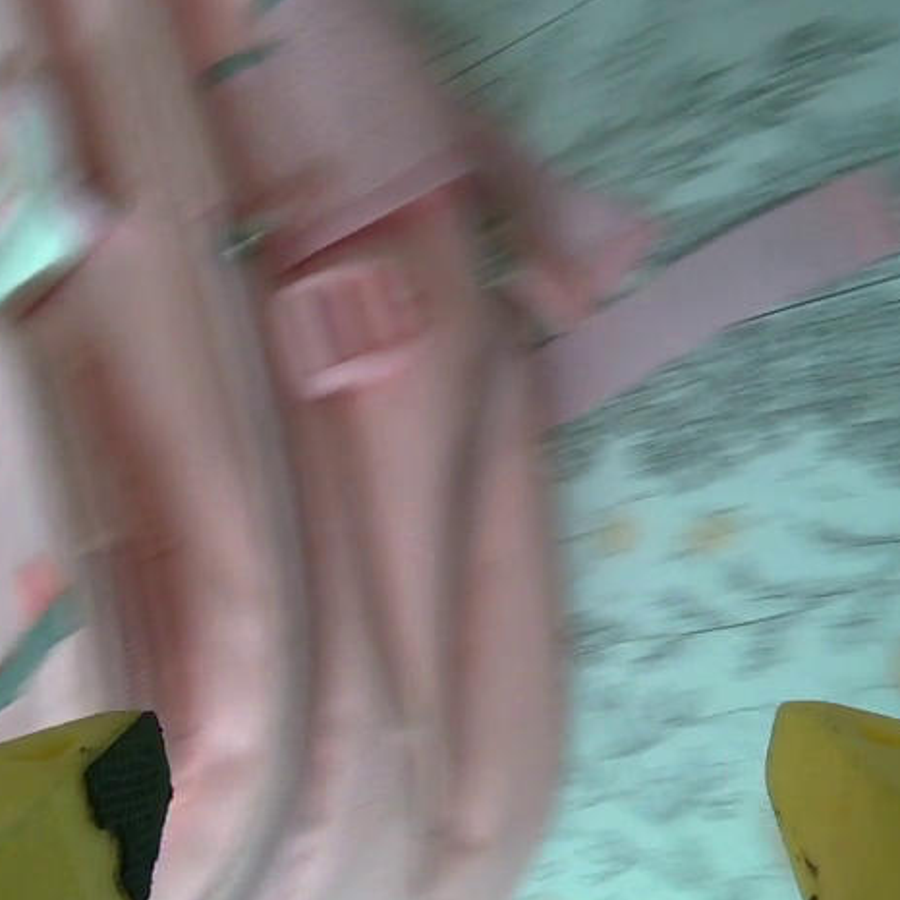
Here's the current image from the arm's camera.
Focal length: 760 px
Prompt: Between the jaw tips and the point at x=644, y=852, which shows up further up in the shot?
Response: The jaw tips.

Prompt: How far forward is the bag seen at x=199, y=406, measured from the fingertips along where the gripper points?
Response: Approx. 109 millimetres.

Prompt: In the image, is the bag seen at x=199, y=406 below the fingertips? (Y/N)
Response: N.

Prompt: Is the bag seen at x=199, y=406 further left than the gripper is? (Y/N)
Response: Y

